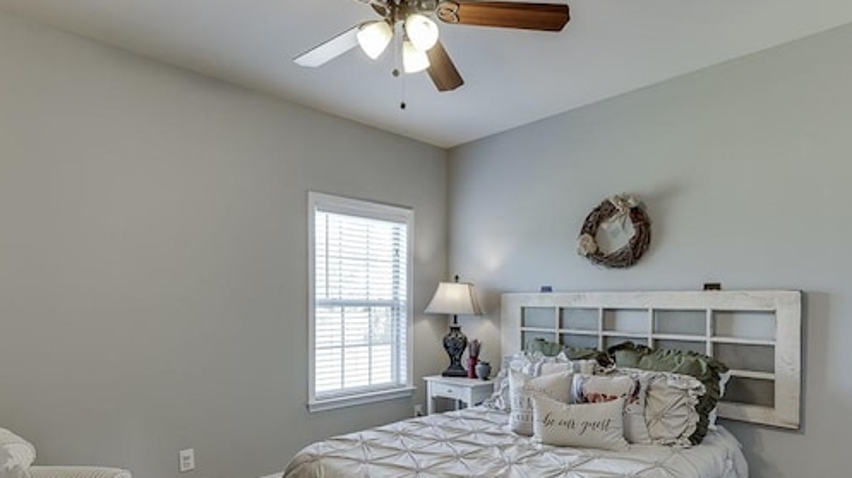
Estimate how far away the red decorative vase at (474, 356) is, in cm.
416.4
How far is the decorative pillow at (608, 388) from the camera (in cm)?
259.1
